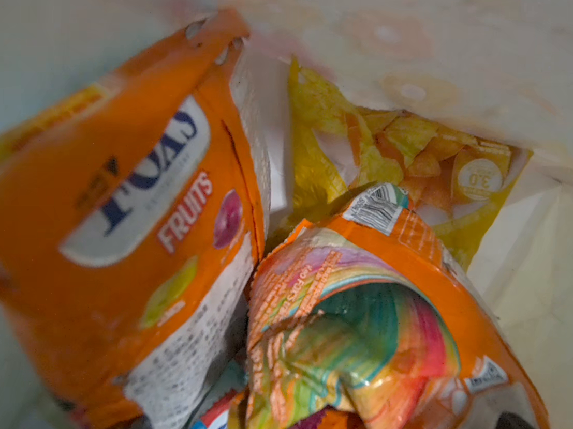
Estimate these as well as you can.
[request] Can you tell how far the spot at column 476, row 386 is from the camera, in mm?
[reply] 89
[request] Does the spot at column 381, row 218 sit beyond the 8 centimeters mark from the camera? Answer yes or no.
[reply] Yes
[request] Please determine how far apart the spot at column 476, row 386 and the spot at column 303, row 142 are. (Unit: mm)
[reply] 126
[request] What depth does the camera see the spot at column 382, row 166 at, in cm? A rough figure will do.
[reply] 18
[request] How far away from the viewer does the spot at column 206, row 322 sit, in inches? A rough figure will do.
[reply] 4
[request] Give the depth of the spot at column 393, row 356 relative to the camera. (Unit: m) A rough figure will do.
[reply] 0.09
